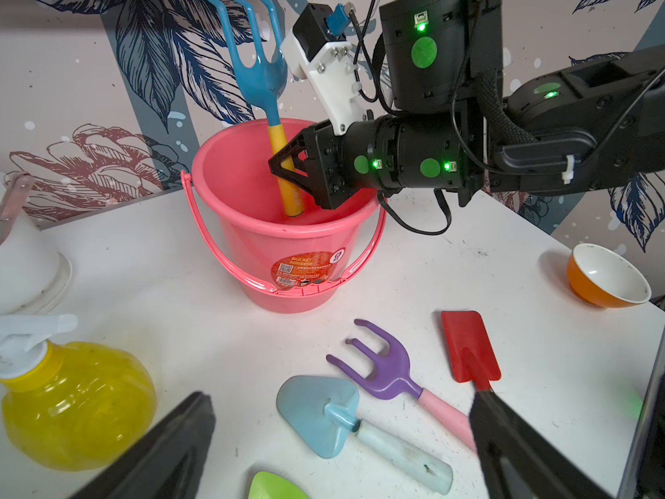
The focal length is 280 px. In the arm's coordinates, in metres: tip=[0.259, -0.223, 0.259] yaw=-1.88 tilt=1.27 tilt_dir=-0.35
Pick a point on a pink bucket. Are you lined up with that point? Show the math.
Pink bucket: at (291, 267)
Where the gripper would land if lowered straight down: (306, 497)
Offset right in the picture: about -0.038 m
Offset up in the picture: about 0.166 m
Picture right, in the arm's axes = (cos(yaw), sin(yaw)) = (cos(-1.88), sin(-1.88)) = (-0.304, -0.953)
Picture up, in the arm's axes = (-sin(yaw), cos(yaw)) = (0.953, -0.304)
Move = offset right * picture right + offset up * picture up = -0.038 * (-0.304, -0.953) + 0.166 * (0.953, -0.304) = (0.170, -0.014) m
Target = tip + move = (0.259, -0.223) + (0.170, -0.014) = (0.429, -0.237) m
Length of the move = sqrt(0.170^2 + (-0.014)^2) = 0.171 m
Lined up (within 0.02 m)? 0.171 >= 0.02, so no
